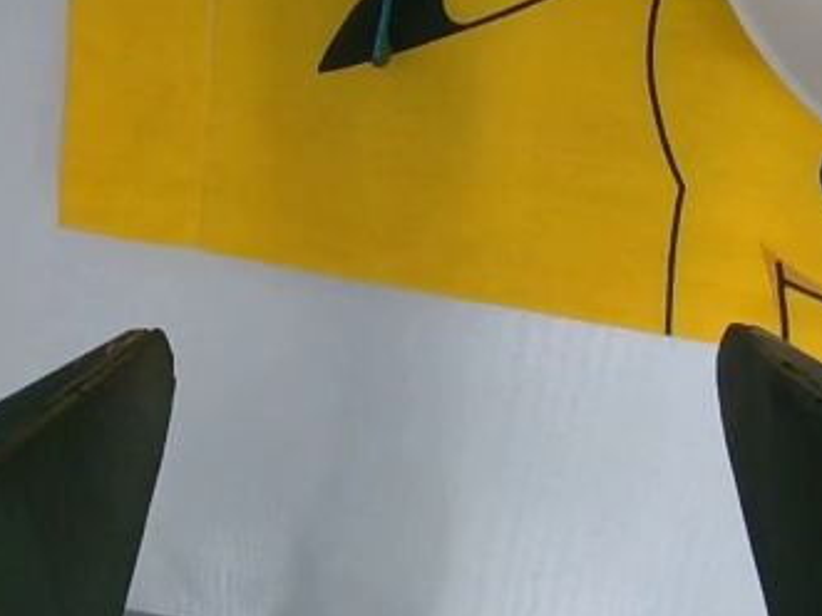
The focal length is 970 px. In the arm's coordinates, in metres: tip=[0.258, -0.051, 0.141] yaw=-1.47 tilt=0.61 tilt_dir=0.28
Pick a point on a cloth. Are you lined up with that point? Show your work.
Cloth: at (579, 147)
Spot straight below the gripper: (503, 172)
Gap right in the image: about 0.021 m
Gap up in the image: about 0.007 m
Image right, in the arm's axes = (cos(yaw), sin(yaw)) = (cos(-1.47), sin(-1.47)) = (0.101, -0.995)
Image up, in the arm's axes = (-sin(yaw), cos(yaw)) = (0.995, 0.101)
Move = gap right * image right + gap up * image up = 0.021 * (0.101, -0.995) + 0.007 * (0.995, 0.101) = (0.009, -0.020) m
Goal = tip + move = (0.258, -0.051) + (0.009, -0.020) = (0.267, -0.071) m
Distance to move = sqrt(0.009^2 + (-0.020)^2) = 0.022 m
Lined up (within 0.02 m)? 0.022 >= 0.02, so no
